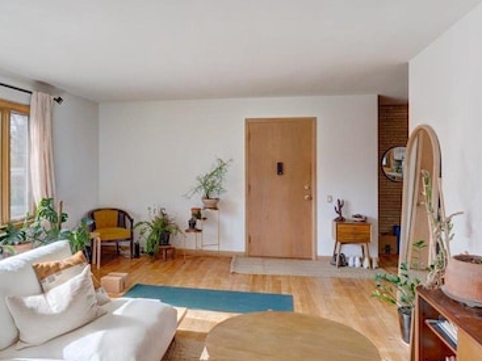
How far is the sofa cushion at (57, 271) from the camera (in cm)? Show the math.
Opposite edges: (37, 280), (87, 259)
Physical span ≈ 34.2 cm
Apparent span = sqrt((87 - 37)^2 + (280 - 259)^2) = 54 px
Focal length ≈ 350 px
Depth = focal length * physical span / apparent span = 350 * 34.2 / 54 = 221.7 cm
